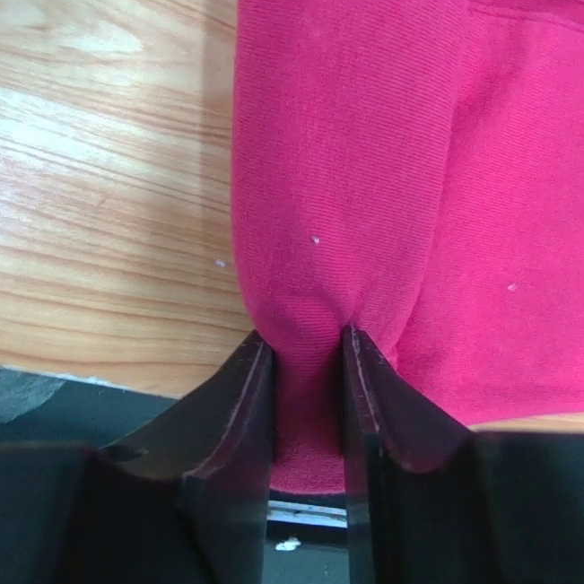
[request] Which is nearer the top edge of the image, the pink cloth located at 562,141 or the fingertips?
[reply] the pink cloth located at 562,141
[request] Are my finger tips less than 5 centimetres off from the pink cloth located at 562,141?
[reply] no
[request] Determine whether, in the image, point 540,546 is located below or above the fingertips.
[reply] below
